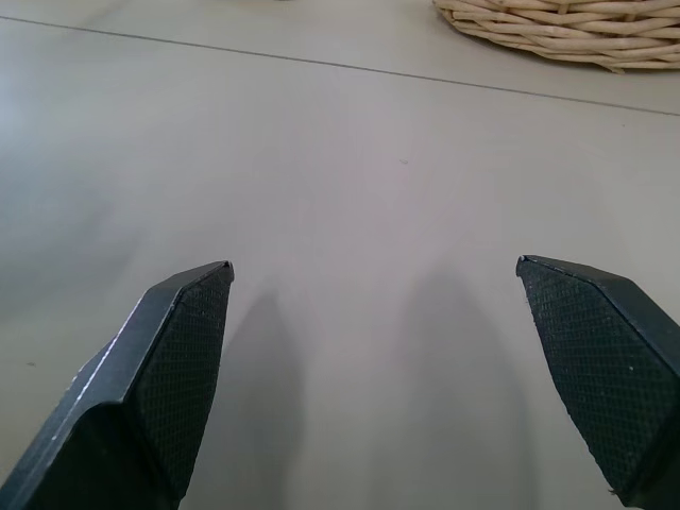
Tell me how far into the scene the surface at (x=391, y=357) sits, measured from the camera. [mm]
112 mm

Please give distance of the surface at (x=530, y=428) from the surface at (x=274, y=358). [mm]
65 mm

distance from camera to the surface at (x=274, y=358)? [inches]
4.3 in

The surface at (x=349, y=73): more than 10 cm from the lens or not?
yes

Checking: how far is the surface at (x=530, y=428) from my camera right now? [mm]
99 mm

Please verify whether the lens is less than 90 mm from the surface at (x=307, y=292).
no

